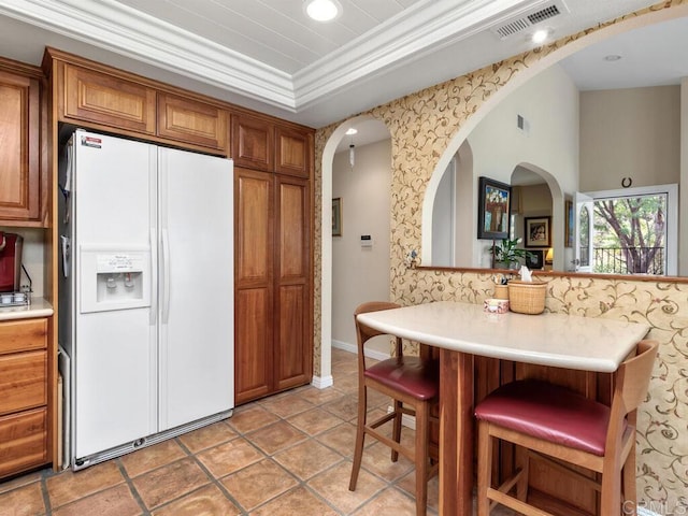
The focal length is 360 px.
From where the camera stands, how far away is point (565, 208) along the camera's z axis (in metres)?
5.04

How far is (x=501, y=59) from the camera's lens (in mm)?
2098

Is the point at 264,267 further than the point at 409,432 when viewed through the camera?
Yes

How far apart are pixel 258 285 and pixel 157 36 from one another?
1790 millimetres

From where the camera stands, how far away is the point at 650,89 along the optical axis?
4.88 m

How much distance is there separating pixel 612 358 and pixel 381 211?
10.4 ft

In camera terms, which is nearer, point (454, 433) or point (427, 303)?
point (454, 433)

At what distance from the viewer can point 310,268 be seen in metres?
3.36

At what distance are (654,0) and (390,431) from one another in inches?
108

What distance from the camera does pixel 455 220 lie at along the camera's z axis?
3500 mm

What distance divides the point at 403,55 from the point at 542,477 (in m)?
2.36

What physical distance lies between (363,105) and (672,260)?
4.66 meters

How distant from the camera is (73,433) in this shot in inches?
79.6

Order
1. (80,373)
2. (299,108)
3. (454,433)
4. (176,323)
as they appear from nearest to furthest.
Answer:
1. (454,433)
2. (80,373)
3. (176,323)
4. (299,108)

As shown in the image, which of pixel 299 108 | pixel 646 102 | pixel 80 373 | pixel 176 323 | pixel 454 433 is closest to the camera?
pixel 454 433

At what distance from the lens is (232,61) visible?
94.4 inches

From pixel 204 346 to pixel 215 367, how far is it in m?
0.18

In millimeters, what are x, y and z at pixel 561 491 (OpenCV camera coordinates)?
(1034, 1110, 1709)

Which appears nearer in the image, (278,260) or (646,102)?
(278,260)

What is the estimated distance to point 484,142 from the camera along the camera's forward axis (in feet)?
11.4

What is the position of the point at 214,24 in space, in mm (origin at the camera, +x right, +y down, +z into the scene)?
(-739, -1335, 2055)

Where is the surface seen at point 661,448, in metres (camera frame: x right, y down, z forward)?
(1.42, 0.85, 1.61)

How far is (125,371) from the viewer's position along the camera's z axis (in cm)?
218
